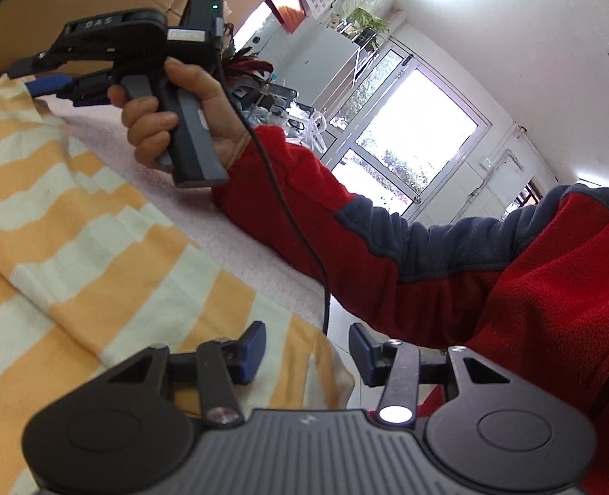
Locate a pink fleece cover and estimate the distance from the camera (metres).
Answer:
[229,247], 0.230 metres

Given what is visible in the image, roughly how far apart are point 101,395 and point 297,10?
41.54 inches

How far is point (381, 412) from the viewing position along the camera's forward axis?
0.194 feet

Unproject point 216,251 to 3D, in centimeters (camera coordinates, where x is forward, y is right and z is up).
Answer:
(21.2, -6.5, -0.3)

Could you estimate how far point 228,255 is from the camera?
218 millimetres

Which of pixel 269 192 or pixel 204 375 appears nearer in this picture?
pixel 204 375

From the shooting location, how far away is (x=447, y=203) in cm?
220.5

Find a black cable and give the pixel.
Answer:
[302, 238]

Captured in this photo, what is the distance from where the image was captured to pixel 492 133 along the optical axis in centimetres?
196.2

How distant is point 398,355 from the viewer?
0.087m

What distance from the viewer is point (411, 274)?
0.921 feet

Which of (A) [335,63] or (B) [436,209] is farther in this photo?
(B) [436,209]

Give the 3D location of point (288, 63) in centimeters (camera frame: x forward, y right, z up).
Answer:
(103.4, -7.0, 75.2)

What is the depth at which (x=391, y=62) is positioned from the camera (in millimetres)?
1923

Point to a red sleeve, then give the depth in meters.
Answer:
[380, 251], 0.272 meters

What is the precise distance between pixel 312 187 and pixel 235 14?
1.835 ft

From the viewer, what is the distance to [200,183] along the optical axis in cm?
20.7

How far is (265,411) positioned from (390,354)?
2.06 inches

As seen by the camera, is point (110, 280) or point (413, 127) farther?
point (413, 127)

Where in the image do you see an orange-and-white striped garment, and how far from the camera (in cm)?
(84, 231), 12.5 cm

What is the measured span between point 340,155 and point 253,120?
1744 mm
